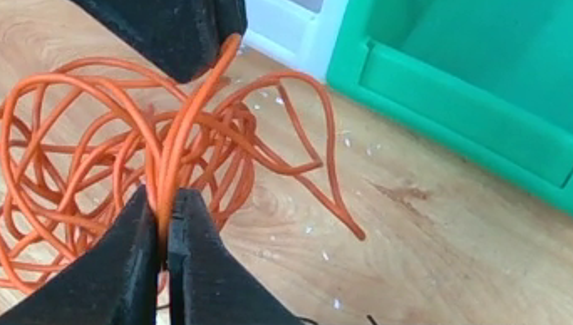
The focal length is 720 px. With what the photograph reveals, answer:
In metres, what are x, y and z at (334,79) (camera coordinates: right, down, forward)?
(0.020, -0.037, 0.318)

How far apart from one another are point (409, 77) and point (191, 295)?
0.227 meters

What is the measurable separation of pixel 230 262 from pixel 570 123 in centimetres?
26.1

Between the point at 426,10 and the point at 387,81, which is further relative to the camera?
the point at 426,10

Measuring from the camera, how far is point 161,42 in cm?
13.9

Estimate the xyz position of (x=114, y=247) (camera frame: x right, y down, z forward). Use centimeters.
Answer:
(-2.6, 1.3, 10.6)

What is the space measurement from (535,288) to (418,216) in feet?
0.176

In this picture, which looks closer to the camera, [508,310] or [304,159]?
[508,310]

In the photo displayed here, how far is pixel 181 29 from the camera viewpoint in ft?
0.443

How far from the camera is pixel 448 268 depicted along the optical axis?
31.4 cm

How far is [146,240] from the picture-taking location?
11.1 centimetres

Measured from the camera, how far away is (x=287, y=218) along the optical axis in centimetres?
33.3

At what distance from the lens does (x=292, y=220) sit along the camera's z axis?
333 mm

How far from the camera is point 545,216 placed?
0.316 m

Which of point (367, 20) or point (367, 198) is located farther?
point (367, 198)

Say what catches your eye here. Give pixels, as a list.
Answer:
- orange cable (67, 149)

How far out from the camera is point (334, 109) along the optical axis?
349 millimetres

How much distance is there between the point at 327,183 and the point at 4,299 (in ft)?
0.543
